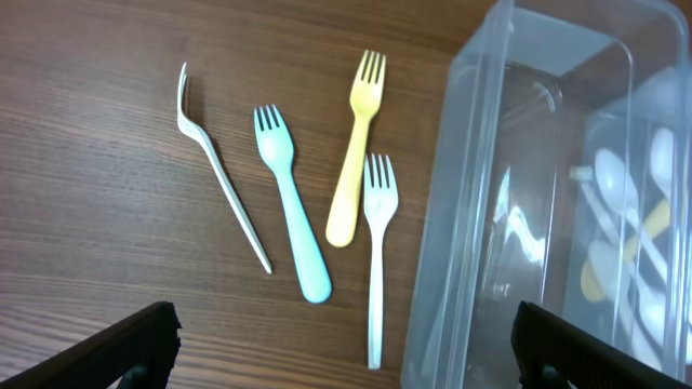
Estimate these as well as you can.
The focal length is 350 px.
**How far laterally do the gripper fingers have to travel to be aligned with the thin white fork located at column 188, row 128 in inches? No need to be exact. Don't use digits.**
left: five inches

